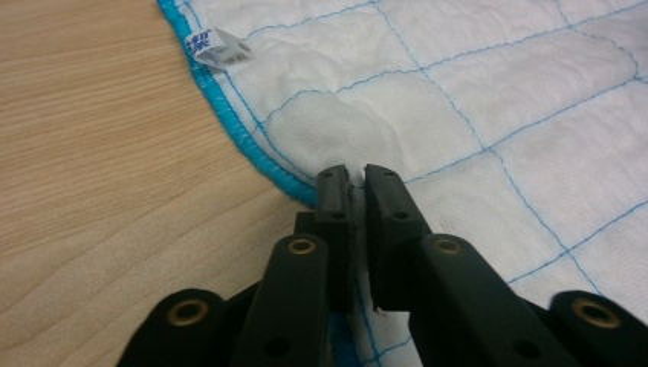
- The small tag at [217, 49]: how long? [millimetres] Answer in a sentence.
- Measured end to end, the small tag at [217, 49] is approximately 28 millimetres.
